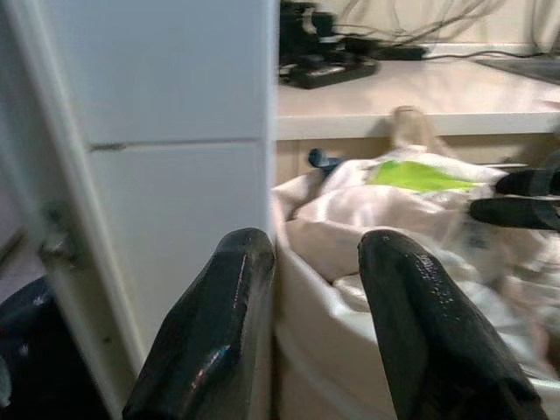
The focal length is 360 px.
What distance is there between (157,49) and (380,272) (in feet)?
0.572

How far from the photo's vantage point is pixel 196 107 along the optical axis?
214mm

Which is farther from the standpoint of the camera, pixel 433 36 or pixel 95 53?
pixel 433 36

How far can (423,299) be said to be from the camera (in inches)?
2.60

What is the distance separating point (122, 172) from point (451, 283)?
20.8 cm

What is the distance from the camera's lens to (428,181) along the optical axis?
0.420 metres

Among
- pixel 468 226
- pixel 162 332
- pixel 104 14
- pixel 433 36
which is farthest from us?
pixel 433 36

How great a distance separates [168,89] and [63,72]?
0.173 ft

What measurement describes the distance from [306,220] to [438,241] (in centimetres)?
11.7

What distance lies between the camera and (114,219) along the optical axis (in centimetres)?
23.8

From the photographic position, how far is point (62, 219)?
22.6cm

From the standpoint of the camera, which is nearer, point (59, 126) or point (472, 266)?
point (59, 126)

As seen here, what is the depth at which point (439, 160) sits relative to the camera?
17.28 inches

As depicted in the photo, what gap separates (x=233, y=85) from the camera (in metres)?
0.213

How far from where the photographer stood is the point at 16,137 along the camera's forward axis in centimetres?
19.3

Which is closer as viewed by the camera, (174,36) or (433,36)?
(174,36)

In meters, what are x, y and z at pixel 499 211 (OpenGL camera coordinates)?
(0.177, -0.001, -0.291)

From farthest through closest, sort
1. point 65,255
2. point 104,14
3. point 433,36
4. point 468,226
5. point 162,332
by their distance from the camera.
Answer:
point 433,36 > point 468,226 > point 65,255 > point 104,14 > point 162,332

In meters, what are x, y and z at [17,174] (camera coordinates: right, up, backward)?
(-0.153, 0.020, -0.204)

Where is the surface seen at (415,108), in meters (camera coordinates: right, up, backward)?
(0.173, 0.133, -0.468)

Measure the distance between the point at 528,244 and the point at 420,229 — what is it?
0.092 meters

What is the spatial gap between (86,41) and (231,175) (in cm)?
11.0

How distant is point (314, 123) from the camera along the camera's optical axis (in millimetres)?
483
